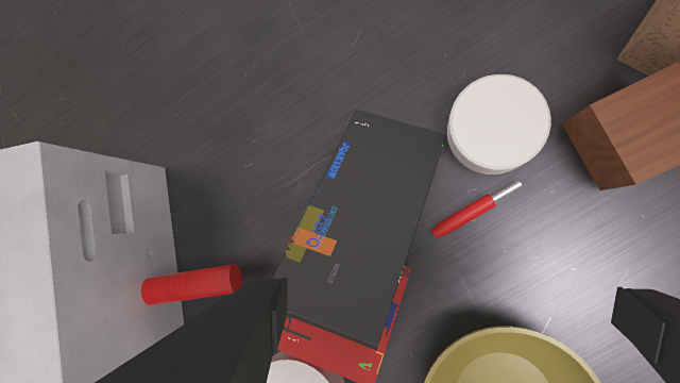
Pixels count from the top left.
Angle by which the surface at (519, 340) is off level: 48 deg
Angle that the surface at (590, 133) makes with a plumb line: 0 deg
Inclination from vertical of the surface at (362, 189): 58 deg
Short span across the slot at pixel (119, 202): 0.7 inches
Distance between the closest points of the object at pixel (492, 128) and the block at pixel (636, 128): 0.5 inches
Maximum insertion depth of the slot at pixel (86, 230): 0.2 inches
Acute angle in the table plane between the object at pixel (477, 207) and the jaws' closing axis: 32 deg
